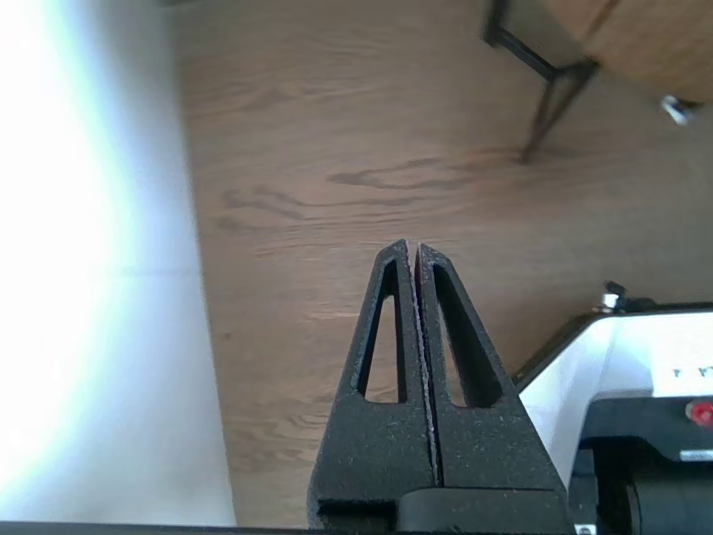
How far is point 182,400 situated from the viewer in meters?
0.802

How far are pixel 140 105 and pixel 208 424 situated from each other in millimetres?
557

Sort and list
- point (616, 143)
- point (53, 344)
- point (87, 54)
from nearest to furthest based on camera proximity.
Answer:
point (53, 344), point (87, 54), point (616, 143)

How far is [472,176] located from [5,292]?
2.263 feet

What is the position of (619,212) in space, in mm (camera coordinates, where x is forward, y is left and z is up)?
(811, -449, 93)

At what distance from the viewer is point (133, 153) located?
0.757 metres

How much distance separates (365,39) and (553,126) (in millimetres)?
375

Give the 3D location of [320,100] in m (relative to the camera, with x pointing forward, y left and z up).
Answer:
(0.905, 0.066, 0.309)

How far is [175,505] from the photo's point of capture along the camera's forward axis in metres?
0.740

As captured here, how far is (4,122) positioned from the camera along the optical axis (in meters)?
0.515

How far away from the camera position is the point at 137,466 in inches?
26.17

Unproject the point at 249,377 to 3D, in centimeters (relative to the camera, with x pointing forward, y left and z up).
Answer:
(90.7, 19.9, -20.5)

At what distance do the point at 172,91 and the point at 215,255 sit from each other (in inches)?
12.45

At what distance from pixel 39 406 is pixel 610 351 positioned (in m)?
0.644

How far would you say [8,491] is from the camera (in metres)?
0.463

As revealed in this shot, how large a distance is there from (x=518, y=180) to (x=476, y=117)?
5.31 inches

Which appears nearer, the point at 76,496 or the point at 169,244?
the point at 76,496

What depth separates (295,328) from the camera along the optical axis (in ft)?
2.947

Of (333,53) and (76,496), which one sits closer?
(76,496)

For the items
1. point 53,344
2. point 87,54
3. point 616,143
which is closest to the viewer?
point 53,344

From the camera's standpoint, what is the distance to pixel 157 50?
0.875 m

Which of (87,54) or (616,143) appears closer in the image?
(87,54)

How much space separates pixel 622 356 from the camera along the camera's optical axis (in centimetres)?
57.0
